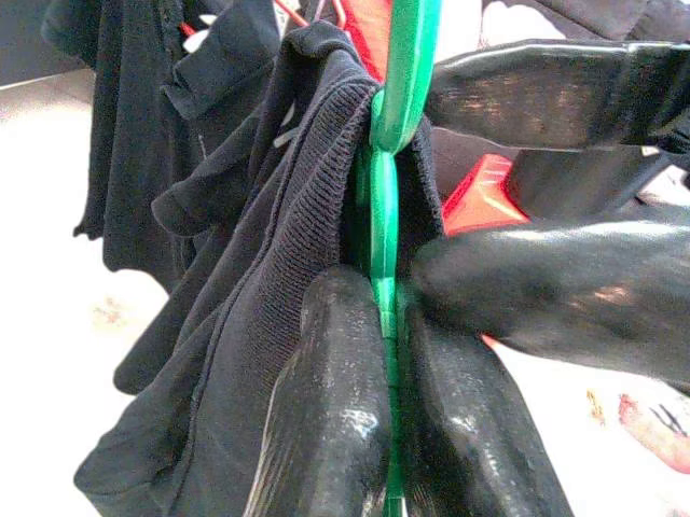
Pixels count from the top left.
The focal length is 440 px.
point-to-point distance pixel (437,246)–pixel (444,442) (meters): 0.031
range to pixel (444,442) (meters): 0.056
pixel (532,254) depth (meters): 0.066
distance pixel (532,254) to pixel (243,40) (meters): 0.401
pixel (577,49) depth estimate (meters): 0.132
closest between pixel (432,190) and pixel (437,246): pixel (437,246)
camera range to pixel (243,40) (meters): 0.390
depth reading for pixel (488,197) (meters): 0.912
